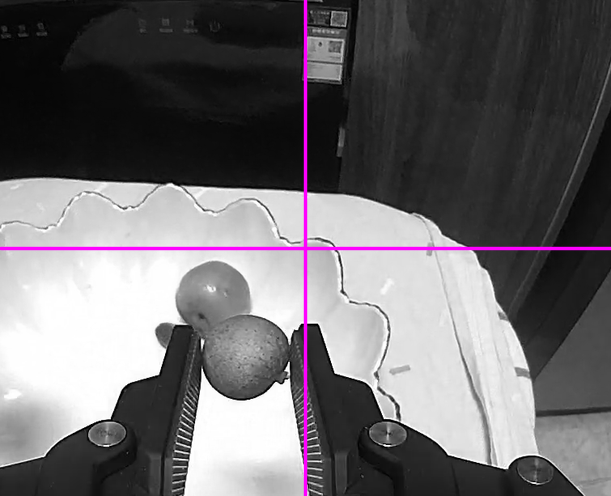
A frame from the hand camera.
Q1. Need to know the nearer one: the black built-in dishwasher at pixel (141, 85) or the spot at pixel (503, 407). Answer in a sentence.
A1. The spot at pixel (503, 407) is closer to the camera.

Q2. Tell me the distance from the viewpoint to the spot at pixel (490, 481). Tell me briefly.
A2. Close to 76 millimeters.

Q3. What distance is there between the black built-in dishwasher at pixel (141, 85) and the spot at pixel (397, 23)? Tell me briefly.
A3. Close to 303 millimeters.

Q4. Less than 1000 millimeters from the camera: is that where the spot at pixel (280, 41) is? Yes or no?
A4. Yes.

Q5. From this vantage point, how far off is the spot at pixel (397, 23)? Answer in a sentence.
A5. It's roughly 480 millimeters from the lens.

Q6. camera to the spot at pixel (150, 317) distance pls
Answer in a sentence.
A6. The spot at pixel (150, 317) sits about 334 millimeters away.

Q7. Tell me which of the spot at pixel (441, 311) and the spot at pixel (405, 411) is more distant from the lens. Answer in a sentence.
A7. The spot at pixel (441, 311) is the more distant one.

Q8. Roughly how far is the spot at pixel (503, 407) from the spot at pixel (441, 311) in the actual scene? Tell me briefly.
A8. Close to 87 millimeters.

